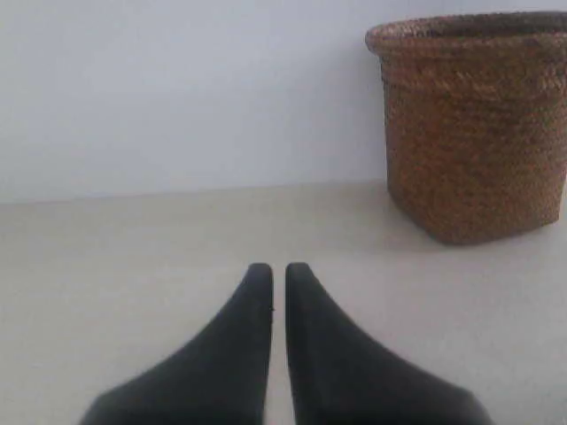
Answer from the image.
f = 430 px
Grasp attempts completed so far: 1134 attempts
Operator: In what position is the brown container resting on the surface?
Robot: Upright
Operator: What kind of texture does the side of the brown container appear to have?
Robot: A rough, woven texture
Operator: Work out how far the point at column 181, row 198 is from the camera's viewpoint. No need to be exact.
Robot: 70 centimeters.
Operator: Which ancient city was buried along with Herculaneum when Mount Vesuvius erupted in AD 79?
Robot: Pompeii
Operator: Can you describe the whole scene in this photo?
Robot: A brown basket with a thick rim stands on a plain, pale surface at the upper right, partly cut off by the edge of the photo. Behind it is a plain light grey wall. Two dark gripper fingers reach in from the bottom of the view.
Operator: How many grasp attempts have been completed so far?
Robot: 1134 attempts
Operator: Work out how far the basket at pixel column 474, row 124 is from the camera's viewpoint. No need to be exact.
Robot: 45 centimeters.
